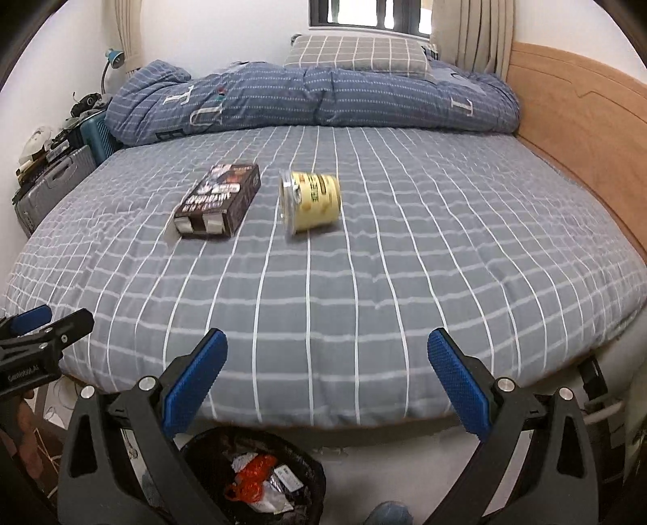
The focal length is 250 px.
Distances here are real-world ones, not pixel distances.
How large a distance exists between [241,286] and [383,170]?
37.9cm

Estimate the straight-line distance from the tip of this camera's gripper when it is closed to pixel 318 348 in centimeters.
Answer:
9.2

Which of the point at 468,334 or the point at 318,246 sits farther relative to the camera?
the point at 318,246

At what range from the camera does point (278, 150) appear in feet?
1.938

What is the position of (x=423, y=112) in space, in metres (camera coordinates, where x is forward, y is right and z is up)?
(0.750, 0.348, 0.557)

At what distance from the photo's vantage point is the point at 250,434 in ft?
1.178

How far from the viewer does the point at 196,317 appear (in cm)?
22.3

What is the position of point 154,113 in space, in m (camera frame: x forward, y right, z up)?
(0.708, -0.736, 0.628)

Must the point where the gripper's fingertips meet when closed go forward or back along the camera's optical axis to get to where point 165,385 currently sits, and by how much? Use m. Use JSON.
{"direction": "back", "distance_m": 0.065}

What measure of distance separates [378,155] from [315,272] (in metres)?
0.427

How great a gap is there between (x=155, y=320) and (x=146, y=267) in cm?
10.7

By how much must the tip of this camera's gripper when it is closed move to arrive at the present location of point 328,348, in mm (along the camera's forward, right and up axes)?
(84, -2, -39)

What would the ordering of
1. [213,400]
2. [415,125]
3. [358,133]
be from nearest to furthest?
[213,400] < [358,133] < [415,125]

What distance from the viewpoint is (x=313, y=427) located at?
21.1cm

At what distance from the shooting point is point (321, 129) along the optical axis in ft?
2.478

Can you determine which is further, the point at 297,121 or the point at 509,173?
the point at 297,121

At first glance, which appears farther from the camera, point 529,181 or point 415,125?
point 415,125

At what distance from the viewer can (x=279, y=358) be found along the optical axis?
0.669 feet

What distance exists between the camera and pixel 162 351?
19.9cm

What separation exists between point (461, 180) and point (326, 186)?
0.344m

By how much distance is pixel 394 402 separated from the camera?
0.203m

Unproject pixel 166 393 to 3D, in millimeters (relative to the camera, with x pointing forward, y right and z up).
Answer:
(61, -54, -43)

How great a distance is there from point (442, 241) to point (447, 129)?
0.828 m

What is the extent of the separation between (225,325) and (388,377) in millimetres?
159

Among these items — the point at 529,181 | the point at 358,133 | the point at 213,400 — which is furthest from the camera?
the point at 358,133

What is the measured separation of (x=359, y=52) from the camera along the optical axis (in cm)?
75.3

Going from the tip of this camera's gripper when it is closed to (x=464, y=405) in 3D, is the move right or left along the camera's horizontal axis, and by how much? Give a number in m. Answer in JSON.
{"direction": "right", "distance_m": 0.048}
